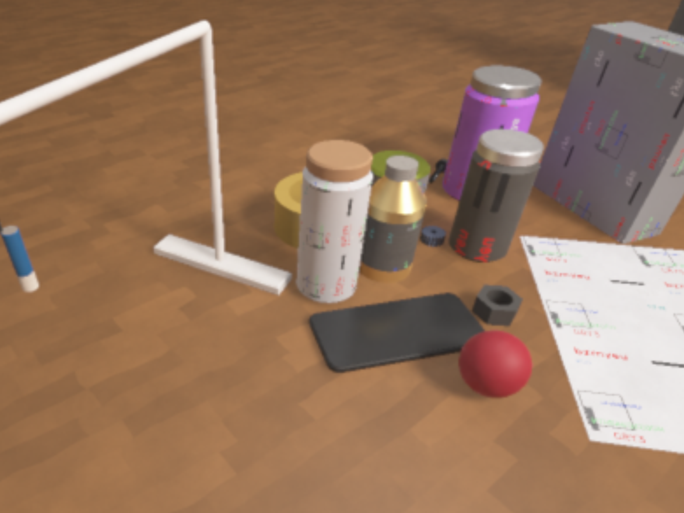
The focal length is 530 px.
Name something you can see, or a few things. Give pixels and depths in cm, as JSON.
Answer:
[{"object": "jar", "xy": [333, 219], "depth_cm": 48.3}, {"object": "battery", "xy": [20, 258], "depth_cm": 30.0}, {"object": "bottle", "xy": [392, 223], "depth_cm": 54.2}]

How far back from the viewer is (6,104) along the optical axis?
0.28 meters

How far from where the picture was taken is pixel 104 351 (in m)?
0.46

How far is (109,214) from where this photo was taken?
647 mm

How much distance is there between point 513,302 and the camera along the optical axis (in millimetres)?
545

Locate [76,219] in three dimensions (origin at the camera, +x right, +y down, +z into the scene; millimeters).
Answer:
(-337, -46, 631)

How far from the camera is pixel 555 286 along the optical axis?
1.991ft

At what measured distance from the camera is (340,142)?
49.8 centimetres

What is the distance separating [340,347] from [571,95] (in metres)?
0.46

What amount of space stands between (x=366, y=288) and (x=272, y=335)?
12.5cm

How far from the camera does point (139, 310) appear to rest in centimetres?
50.7

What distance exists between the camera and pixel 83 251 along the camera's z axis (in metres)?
0.58

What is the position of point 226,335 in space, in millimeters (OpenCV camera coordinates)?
(-113, 77, 493)
